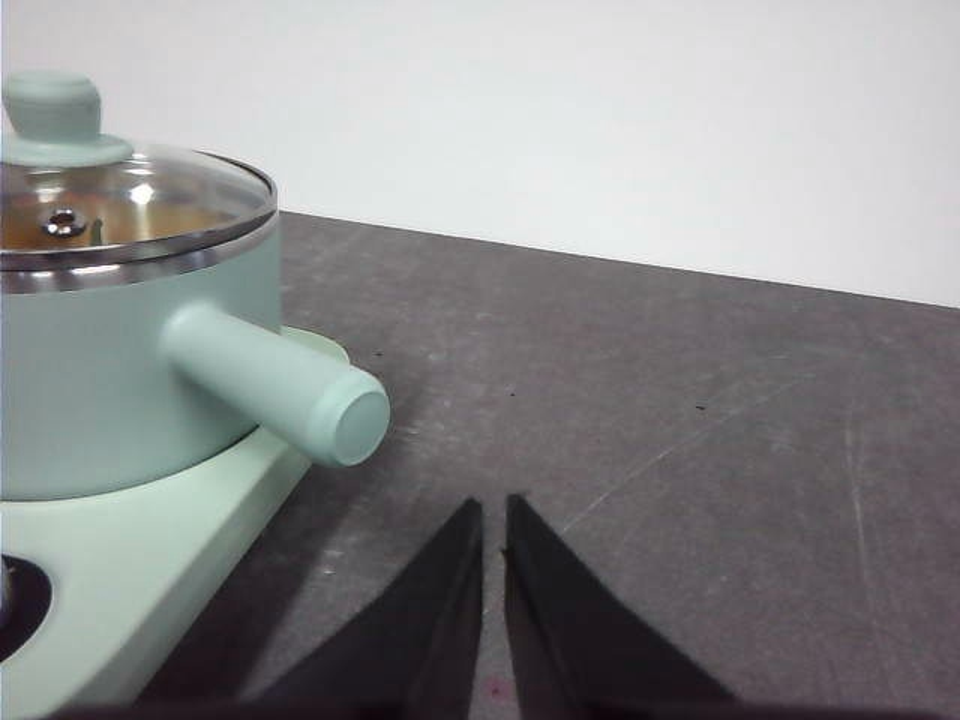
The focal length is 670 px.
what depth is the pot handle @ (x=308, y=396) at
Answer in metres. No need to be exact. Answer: Close to 0.20 m.
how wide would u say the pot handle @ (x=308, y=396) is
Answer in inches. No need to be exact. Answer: About 1 in, judging by the image.
